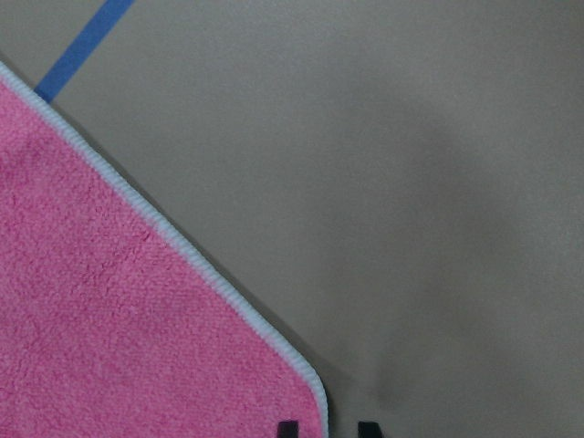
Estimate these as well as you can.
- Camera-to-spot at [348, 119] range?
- 16.4 cm.
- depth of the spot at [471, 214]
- 15.8 cm.
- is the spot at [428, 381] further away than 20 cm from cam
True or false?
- False.
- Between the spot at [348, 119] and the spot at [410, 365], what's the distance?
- 9.8 cm.
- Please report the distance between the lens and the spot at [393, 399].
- 16.5 cm.
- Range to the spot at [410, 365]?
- 16.3 cm.
